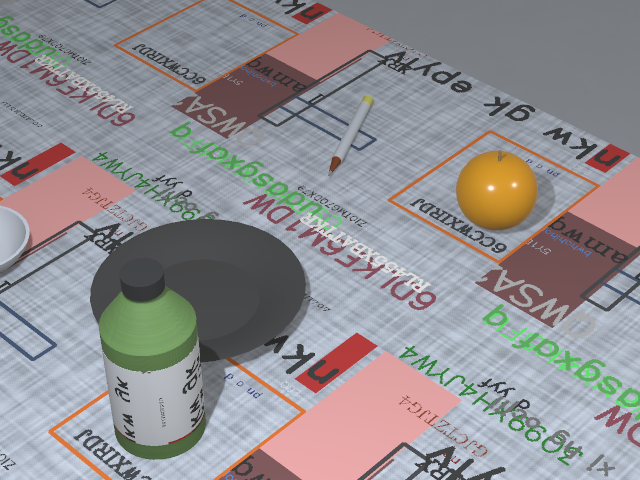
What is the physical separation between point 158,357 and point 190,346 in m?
0.027

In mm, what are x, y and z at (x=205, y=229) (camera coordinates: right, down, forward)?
(-97, -9, 1210)

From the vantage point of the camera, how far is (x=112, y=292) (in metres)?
1.153

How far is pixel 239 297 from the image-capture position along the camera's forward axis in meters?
1.159

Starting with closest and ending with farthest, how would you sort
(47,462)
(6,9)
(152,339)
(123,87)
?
(152,339) → (47,462) → (123,87) → (6,9)

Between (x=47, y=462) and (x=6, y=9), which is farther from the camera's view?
(x=6, y=9)

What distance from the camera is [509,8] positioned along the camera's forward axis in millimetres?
3197

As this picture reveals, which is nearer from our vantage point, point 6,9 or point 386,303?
point 386,303

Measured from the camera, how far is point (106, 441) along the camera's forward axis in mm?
1046

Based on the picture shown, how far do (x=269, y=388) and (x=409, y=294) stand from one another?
0.504 feet

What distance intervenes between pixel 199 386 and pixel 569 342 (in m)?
0.301

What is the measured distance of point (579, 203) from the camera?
4.115ft

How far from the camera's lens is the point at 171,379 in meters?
0.985

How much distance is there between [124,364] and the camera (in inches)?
38.34

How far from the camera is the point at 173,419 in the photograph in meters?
1.010

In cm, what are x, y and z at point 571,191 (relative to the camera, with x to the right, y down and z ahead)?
(22.4, -4.3, 126.8)

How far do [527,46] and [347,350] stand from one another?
2.067 metres
